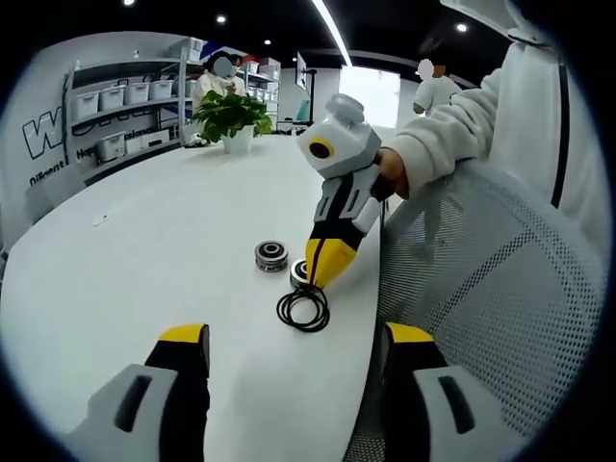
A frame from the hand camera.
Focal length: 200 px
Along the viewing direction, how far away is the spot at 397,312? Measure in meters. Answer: 0.207 meters
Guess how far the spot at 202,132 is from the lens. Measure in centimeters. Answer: 73.6 centimeters
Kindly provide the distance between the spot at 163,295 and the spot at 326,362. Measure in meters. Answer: 0.196 meters
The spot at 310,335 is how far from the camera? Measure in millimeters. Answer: 175 millimeters
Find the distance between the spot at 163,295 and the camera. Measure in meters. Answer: 0.192 meters
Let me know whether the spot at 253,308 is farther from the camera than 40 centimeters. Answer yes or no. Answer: no
